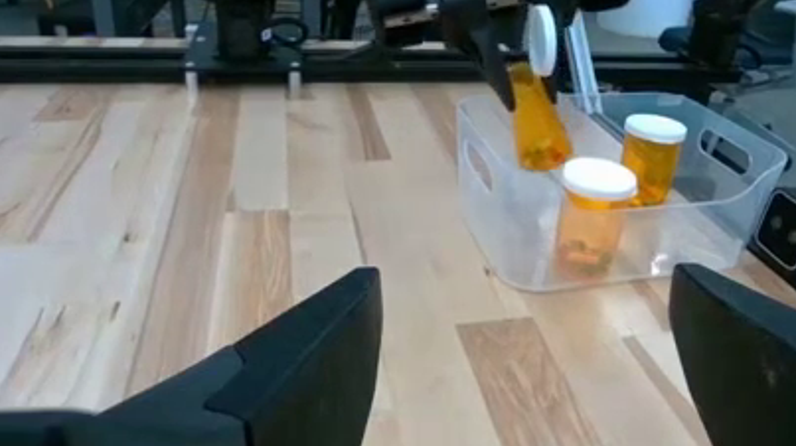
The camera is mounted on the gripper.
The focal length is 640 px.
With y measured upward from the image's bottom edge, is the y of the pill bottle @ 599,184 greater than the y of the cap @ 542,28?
No

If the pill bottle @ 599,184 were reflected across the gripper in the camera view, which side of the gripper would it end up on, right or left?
Left

